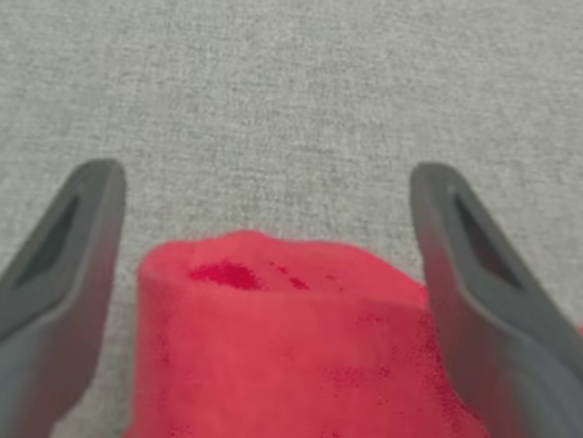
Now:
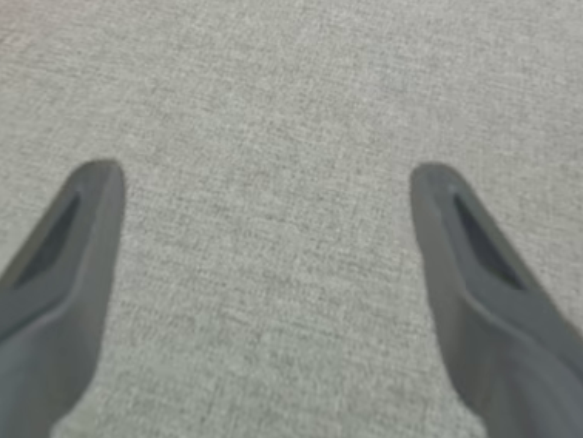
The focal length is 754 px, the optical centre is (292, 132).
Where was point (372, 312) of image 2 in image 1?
out of view
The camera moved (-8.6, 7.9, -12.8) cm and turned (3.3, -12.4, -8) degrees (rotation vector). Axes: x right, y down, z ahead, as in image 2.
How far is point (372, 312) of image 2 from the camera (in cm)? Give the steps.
Same point in image 1: out of view, so can't triangulate
Estimated depth ~ 16.7 cm
